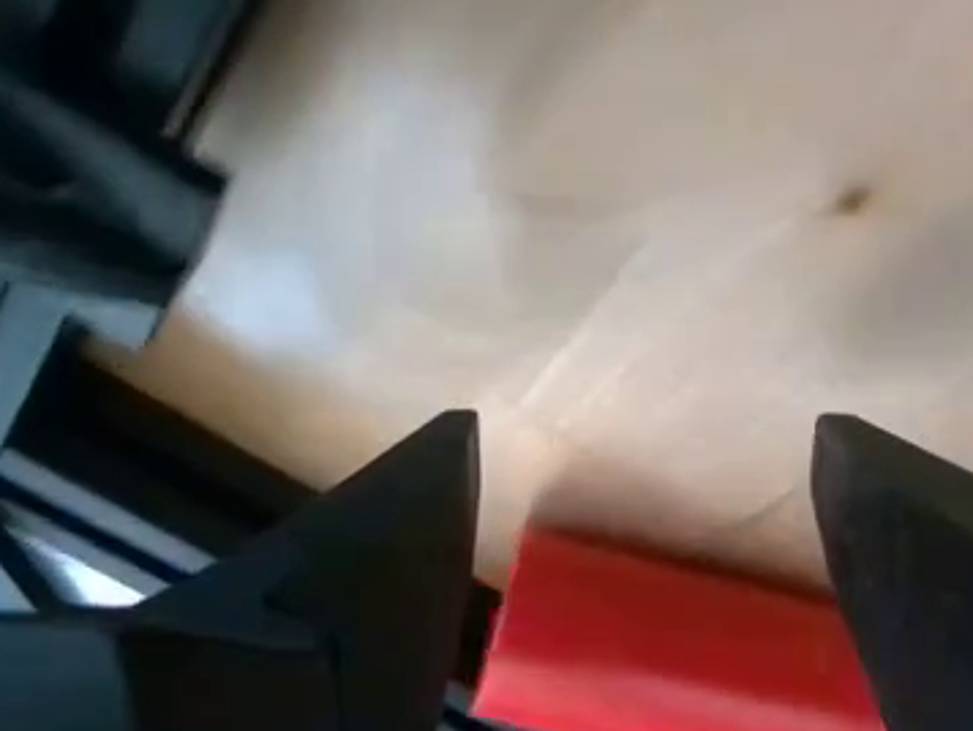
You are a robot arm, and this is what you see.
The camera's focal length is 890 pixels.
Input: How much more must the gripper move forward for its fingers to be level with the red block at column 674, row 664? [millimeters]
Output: 10mm.
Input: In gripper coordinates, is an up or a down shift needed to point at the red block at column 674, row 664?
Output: Down.
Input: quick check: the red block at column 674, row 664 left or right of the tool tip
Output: Right.
